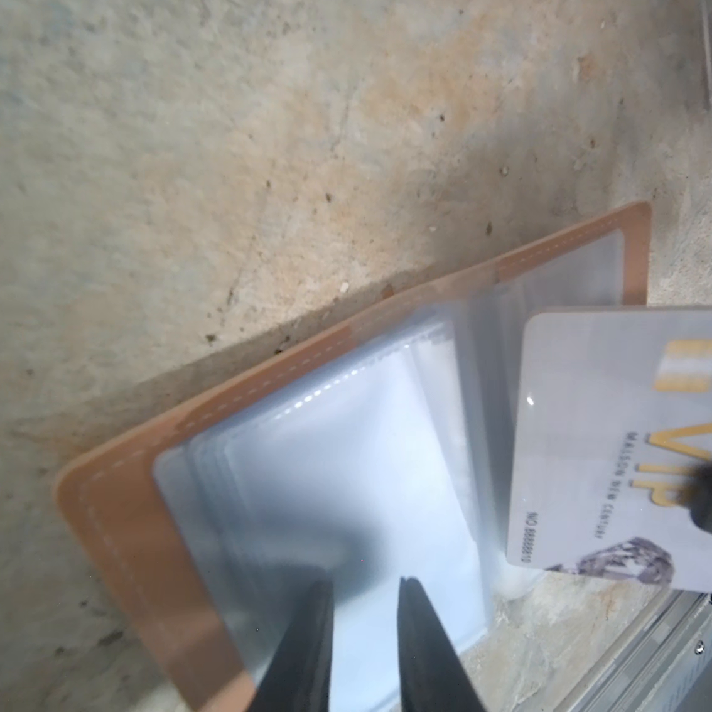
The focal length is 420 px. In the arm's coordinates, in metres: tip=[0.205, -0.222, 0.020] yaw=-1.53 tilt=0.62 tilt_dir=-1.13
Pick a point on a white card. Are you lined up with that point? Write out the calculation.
White card: at (652, 391)
Going straight down, the gripper lands at: (332, 568)
Gap right in the picture: about 0.052 m
Gap up in the picture: about 0.045 m
Picture right, in the arm's axes = (cos(yaw), sin(yaw)) = (cos(-1.53), sin(-1.53)) = (0.041, -0.999)
Picture up, in the arm's axes = (-sin(yaw), cos(yaw)) = (0.999, 0.041)
Move = gap right * picture right + gap up * picture up = 0.052 * (0.041, -0.999) + 0.045 * (0.999, 0.041) = (0.047, -0.050) m
New position = tip + move = (0.205, -0.222) + (0.047, -0.050) = (0.252, -0.272) m
Length of the move = sqrt(0.047^2 + (-0.050)^2) = 0.069 m
Lined up (within 0.02 m)? 0.069 >= 0.02, so no
